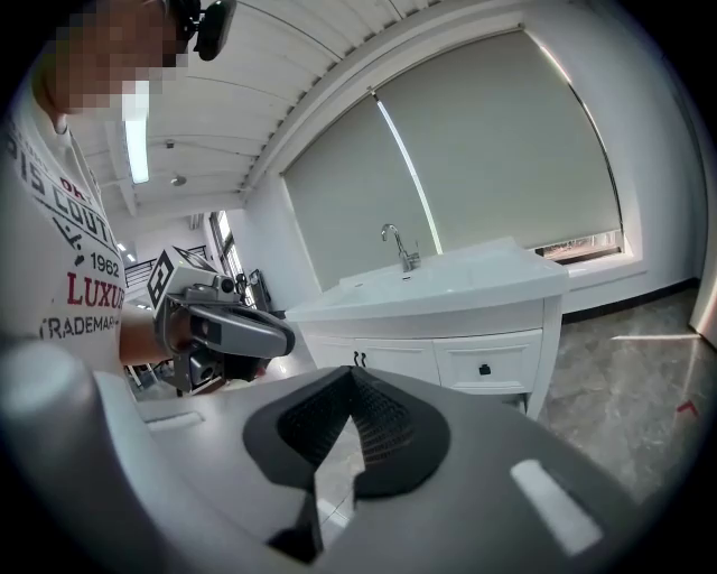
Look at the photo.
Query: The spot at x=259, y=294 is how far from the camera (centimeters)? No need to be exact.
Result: 324
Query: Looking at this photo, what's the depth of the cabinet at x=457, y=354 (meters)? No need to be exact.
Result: 0.43
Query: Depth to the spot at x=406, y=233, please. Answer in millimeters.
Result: 1619
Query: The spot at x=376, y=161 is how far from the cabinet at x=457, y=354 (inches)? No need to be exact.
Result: 71
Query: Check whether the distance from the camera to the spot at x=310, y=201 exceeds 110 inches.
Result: no
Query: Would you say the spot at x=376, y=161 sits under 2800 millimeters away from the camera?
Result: yes
